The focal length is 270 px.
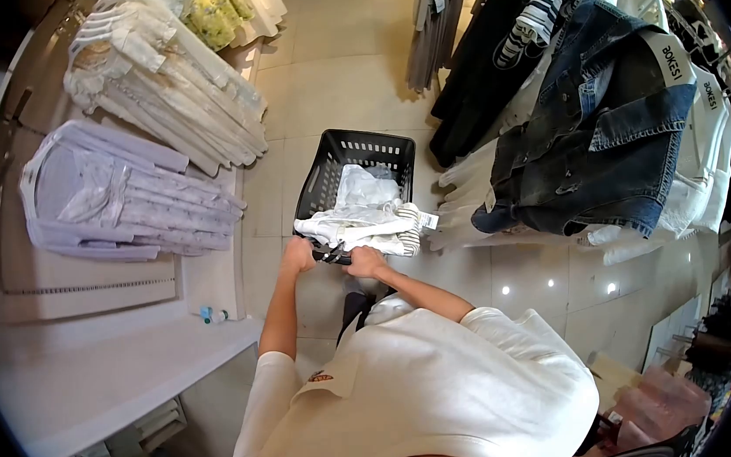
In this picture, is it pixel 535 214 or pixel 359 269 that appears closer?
pixel 535 214

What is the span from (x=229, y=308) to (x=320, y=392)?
132.2cm

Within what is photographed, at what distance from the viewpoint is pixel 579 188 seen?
0.273m

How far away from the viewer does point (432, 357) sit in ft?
0.954

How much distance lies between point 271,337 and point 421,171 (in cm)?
129.6

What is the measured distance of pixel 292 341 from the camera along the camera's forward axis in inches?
16.69

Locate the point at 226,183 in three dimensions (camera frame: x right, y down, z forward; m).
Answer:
(-0.810, -0.253, 1.400)

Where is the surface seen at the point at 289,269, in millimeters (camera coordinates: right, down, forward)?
(-164, 91, 563)

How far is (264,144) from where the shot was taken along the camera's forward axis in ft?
4.543

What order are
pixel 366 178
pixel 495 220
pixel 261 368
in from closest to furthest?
1. pixel 261 368
2. pixel 495 220
3. pixel 366 178

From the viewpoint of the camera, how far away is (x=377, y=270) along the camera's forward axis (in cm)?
57.2

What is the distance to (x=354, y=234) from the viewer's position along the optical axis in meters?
0.730

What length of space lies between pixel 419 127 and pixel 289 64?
101.1cm

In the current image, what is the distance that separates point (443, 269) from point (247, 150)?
121.4 cm

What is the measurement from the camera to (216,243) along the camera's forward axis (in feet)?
4.286

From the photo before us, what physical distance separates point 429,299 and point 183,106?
1053 mm

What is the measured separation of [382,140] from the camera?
1.050 metres

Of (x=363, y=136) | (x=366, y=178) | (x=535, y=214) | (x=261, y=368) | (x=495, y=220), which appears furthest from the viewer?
(x=366, y=178)

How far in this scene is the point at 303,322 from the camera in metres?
1.415

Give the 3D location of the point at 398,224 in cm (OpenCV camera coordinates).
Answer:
(9.4, -1.1, 76.1)

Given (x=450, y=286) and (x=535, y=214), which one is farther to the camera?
(x=450, y=286)

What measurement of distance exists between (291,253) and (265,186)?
3.395 feet
